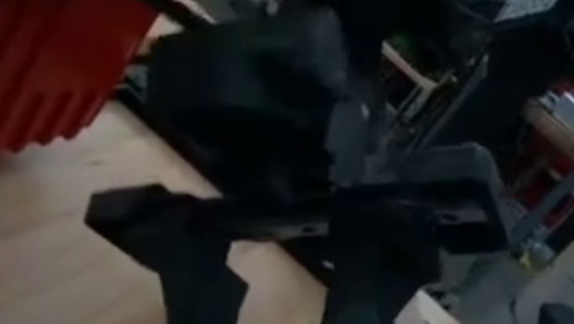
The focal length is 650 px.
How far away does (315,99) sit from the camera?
255 millimetres

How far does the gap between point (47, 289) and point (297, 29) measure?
0.365 m

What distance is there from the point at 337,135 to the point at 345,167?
0.014 meters

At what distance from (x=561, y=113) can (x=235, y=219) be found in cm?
254.0

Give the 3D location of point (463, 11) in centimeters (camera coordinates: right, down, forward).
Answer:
(9.0, -7.7, 32.8)

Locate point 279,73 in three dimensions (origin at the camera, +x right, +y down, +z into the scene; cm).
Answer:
(-0.2, -3.1, 23.7)

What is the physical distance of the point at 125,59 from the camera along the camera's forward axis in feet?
1.964

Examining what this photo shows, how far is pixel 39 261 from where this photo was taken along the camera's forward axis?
0.544 metres

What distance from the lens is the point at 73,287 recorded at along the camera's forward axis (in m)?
0.540

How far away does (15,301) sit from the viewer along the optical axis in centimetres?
49.8

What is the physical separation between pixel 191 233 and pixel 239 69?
82 mm

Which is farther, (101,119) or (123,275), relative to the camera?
(101,119)

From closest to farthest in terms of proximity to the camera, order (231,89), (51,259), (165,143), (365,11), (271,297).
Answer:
(231,89)
(365,11)
(51,259)
(271,297)
(165,143)

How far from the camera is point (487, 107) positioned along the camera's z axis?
0.601 meters

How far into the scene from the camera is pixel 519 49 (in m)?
0.551

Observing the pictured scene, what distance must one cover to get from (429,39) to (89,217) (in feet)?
0.591

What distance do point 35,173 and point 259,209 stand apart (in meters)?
0.406

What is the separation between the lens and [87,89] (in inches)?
23.05

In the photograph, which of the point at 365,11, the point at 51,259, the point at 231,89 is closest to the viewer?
the point at 231,89

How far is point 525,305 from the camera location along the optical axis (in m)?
3.663

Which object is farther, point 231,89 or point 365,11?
point 365,11

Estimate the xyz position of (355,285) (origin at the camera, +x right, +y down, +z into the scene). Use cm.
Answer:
(2.6, 4.6, 24.2)

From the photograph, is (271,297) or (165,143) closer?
(271,297)
